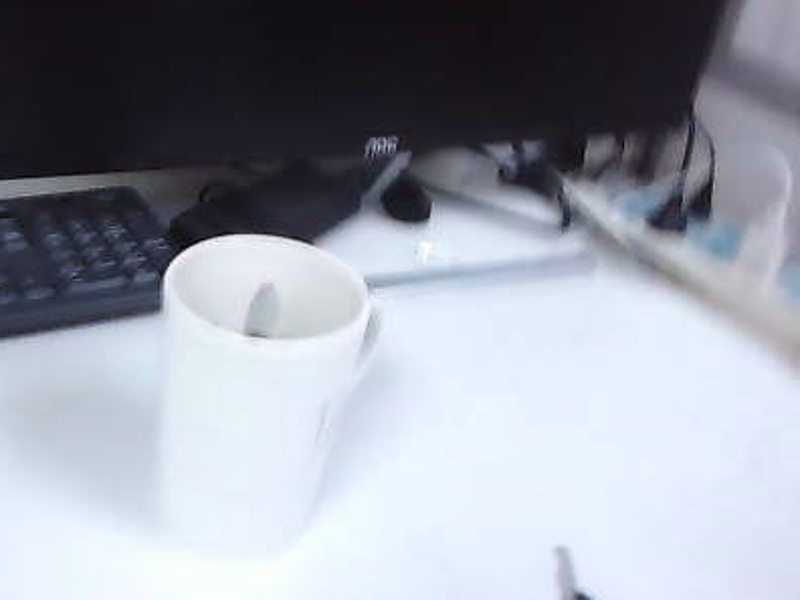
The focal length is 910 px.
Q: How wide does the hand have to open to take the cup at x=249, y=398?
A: 75mm
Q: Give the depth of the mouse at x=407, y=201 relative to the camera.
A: 726mm
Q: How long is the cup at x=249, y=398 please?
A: 137mm
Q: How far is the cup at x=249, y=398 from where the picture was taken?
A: 353mm
